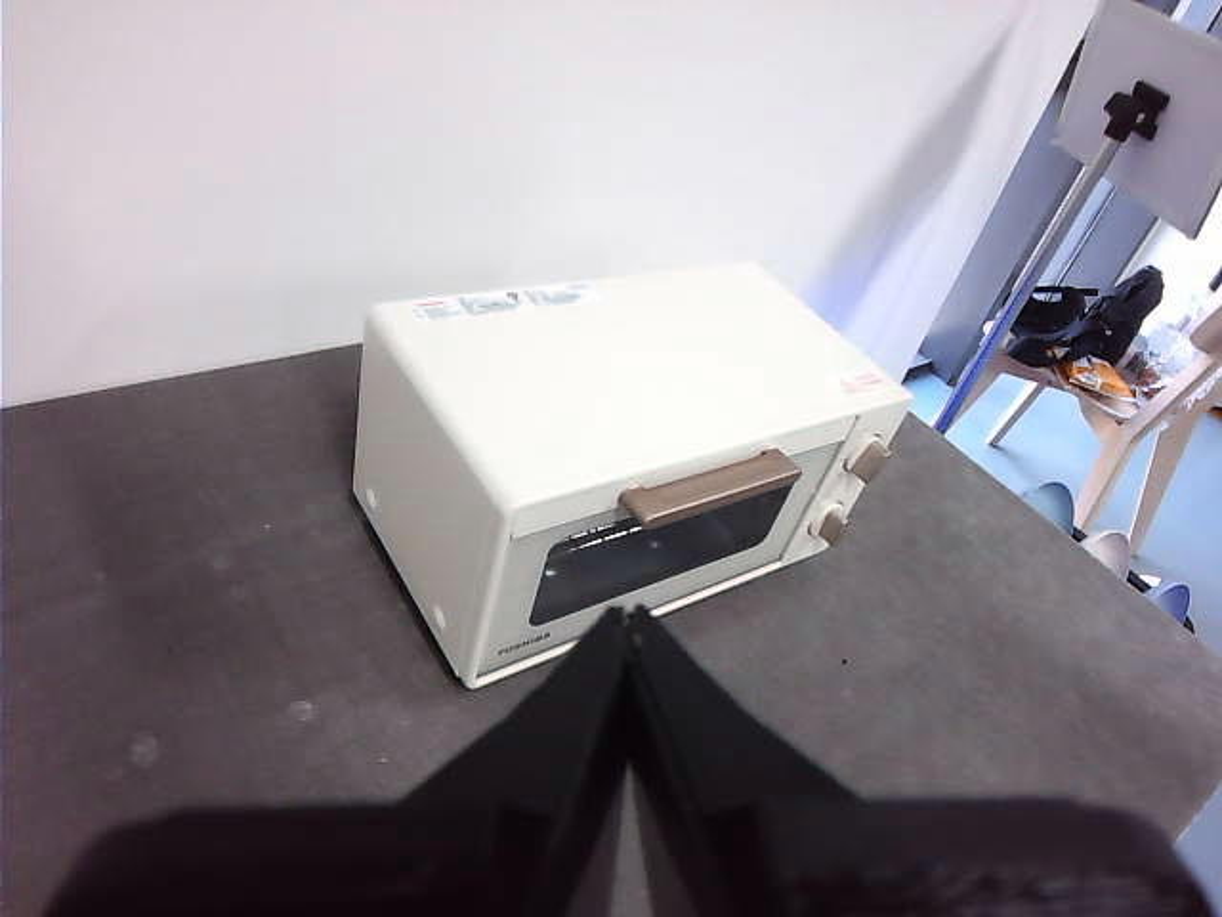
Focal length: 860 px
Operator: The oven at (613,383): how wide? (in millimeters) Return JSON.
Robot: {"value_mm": 269}
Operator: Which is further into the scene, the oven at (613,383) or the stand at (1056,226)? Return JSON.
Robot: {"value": "stand"}
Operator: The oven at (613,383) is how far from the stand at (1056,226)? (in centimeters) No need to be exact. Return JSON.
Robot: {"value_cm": 91}
